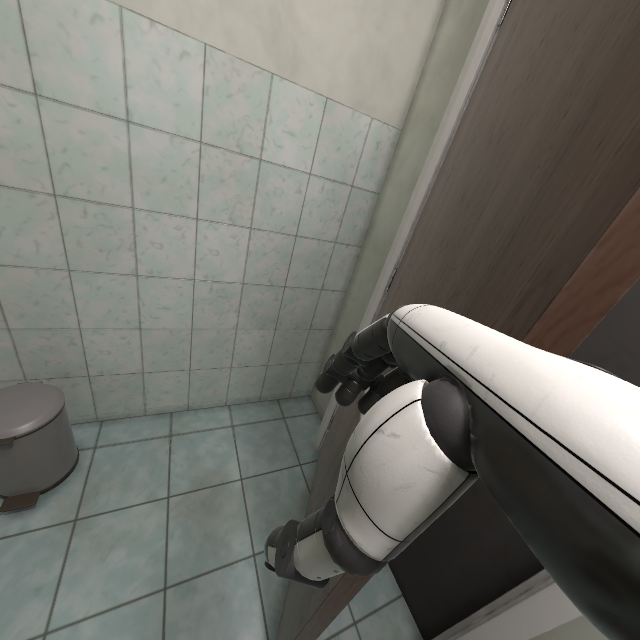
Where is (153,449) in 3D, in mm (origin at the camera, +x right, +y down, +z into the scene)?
(-788, 613, 1298)

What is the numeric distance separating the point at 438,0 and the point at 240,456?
2008mm

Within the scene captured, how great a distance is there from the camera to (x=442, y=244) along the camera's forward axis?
0.542 metres

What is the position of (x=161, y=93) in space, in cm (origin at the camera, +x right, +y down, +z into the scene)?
(-46.8, -66.9, 81.1)

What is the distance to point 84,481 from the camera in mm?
1120

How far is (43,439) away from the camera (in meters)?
0.955

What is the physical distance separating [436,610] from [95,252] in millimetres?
1710

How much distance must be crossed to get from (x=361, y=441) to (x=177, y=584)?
1.303m

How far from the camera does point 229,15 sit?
2.553 ft

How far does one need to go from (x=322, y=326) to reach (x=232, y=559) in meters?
1.073

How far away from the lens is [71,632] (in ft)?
2.630

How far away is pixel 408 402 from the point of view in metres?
0.098

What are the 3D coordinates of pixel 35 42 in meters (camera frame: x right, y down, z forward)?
(-0.704, -0.687, 0.679)

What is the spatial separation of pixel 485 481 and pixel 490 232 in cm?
35.8

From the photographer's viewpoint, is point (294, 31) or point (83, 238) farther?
point (83, 238)

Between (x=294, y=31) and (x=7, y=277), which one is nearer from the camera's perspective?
(x=294, y=31)

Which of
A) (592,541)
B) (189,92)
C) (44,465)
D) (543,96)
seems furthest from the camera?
(44,465)

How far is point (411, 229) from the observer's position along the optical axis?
3.053 ft

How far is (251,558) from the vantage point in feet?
3.453

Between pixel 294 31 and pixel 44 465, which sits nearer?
pixel 294 31

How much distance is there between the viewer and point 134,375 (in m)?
1.282

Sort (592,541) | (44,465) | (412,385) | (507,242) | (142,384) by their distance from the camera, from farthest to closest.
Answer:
(142,384) → (44,465) → (507,242) → (412,385) → (592,541)

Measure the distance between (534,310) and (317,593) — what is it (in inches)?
27.84
